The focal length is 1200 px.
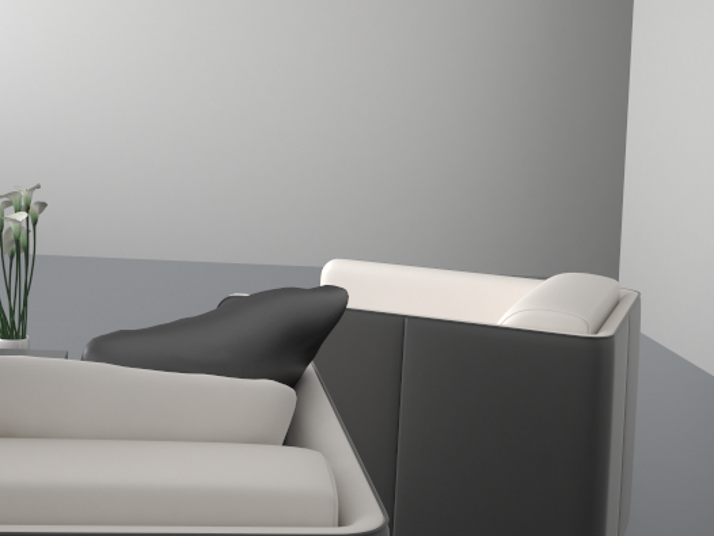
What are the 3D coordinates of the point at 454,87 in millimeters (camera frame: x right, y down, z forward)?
(639, -1179, 7783)

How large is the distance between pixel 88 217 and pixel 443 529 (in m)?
5.36

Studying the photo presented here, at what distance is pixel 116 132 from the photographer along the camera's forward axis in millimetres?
7598

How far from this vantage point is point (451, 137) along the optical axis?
25.7ft

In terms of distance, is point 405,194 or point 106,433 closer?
point 106,433

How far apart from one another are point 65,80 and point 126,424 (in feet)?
20.7

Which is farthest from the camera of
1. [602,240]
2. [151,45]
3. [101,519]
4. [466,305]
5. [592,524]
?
[602,240]

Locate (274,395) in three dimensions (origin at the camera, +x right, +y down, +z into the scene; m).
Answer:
(-0.11, 0.16, 1.58)

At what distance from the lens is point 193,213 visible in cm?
773

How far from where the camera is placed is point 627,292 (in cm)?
323

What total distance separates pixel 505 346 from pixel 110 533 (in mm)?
1426

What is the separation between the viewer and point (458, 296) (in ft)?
11.1

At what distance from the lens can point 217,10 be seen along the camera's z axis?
7.54m

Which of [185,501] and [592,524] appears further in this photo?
[592,524]

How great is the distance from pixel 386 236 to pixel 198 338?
6.12 m

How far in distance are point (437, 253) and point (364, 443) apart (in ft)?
17.1

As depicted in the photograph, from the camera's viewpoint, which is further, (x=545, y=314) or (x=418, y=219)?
(x=418, y=219)

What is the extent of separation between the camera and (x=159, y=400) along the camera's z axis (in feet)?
5.09

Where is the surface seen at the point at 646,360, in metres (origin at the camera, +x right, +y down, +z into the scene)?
(1.32, 0.41, 5.62)

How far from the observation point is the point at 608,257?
8062mm

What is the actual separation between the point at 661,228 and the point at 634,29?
3.81 ft

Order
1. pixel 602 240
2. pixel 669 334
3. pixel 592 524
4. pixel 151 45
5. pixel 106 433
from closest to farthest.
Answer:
pixel 106 433
pixel 592 524
pixel 669 334
pixel 151 45
pixel 602 240

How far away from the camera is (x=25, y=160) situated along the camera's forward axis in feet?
24.8
